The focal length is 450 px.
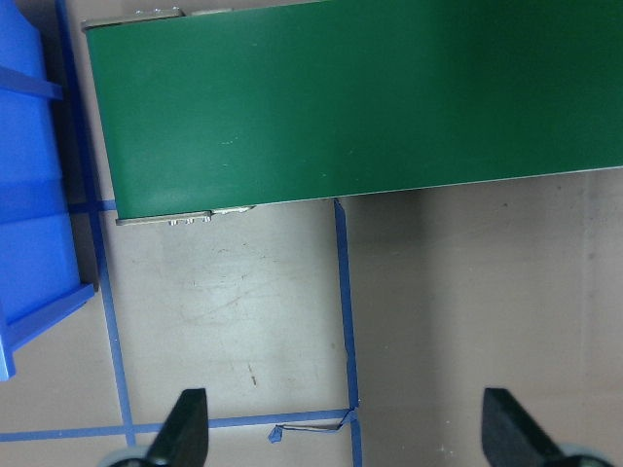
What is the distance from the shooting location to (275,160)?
0.365 meters

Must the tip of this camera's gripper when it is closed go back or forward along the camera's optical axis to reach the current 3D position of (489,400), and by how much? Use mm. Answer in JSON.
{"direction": "back", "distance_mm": 20}

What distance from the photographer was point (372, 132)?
1.186ft

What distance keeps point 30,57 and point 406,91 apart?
0.323 meters

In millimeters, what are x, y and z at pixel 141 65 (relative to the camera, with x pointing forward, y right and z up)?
(355, -135, 134)

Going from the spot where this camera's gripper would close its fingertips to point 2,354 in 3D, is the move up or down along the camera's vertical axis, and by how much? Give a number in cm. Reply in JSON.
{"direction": "down", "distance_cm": 2.7}

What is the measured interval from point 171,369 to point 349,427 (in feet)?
0.645

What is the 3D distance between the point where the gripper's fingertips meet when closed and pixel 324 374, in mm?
320

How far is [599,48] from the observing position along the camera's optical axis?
1.149 ft

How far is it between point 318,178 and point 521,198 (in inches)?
8.26

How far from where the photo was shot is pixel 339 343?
0.463 metres

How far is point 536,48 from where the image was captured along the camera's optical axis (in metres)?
0.352

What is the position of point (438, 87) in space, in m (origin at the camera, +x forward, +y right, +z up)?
(0.357, 0.098, 0.117)

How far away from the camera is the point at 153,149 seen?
36.6 cm

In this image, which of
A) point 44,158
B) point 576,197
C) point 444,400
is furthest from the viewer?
point 444,400

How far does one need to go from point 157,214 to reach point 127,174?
0.132ft

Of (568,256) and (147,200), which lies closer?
(147,200)

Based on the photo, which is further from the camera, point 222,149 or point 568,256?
point 568,256

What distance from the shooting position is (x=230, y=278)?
452 millimetres

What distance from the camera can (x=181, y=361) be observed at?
0.466 metres

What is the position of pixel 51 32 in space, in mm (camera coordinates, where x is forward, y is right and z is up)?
(414, -242, 187)

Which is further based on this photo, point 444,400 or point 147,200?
point 444,400

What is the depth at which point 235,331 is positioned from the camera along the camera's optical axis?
1.513ft

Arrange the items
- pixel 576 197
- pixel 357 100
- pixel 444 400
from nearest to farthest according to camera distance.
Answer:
1. pixel 357 100
2. pixel 576 197
3. pixel 444 400

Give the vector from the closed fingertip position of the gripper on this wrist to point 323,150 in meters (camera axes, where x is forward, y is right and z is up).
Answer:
(0.204, -0.005, 0.126)

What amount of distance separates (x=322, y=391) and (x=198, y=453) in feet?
1.162

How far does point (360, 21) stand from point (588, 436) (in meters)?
0.476
